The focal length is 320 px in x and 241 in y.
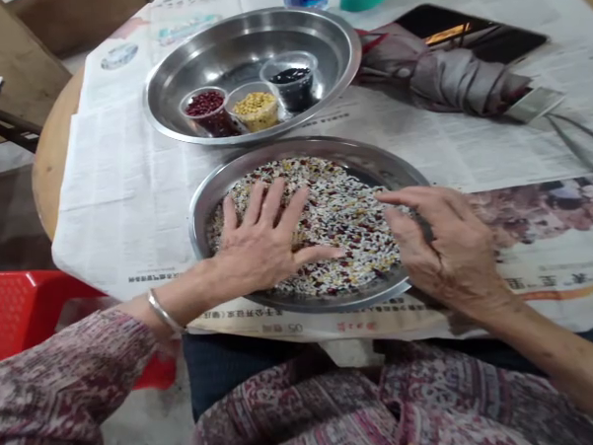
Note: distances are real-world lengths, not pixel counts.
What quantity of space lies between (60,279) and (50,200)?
0.203 metres

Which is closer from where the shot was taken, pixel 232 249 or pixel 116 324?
pixel 116 324

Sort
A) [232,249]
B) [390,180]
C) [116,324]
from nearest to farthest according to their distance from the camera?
1. [116,324]
2. [232,249]
3. [390,180]

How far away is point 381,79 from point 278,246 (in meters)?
0.292

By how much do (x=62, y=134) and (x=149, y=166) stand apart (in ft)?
0.829

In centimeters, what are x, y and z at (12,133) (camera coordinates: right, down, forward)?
(-107.8, -45.5, 92.3)

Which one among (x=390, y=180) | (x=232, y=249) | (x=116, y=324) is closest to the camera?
(x=116, y=324)

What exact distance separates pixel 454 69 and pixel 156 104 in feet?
1.143

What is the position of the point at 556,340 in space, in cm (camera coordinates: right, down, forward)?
(17.2, 10.9, 30.7)

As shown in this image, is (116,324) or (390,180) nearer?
(116,324)

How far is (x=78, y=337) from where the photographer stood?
0.217 metres

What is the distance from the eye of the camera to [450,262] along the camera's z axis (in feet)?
0.968

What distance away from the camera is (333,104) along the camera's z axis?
42.8 cm

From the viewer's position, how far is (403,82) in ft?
1.321

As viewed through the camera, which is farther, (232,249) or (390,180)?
(390,180)

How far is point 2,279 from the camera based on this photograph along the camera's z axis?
19.25 inches

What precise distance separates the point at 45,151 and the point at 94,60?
29.1cm

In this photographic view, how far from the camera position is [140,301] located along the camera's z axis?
0.827 ft

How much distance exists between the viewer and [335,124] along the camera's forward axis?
0.420 metres

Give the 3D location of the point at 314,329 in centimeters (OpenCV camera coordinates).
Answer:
(1.1, 13.9, 34.8)

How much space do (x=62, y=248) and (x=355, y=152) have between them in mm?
437

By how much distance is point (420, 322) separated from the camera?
0.355 m

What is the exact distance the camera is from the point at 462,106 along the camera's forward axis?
0.390 meters
